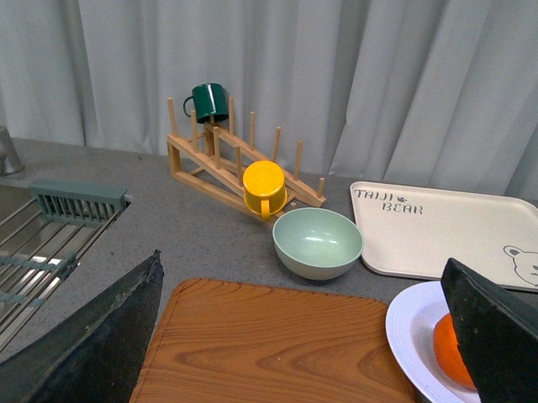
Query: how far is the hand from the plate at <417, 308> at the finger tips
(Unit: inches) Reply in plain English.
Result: It's 15.8 in.
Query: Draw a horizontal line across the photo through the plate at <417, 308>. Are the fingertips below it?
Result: No.
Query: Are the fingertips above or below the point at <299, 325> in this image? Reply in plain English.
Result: The fingertips appear above the point at <299, 325> in the image.
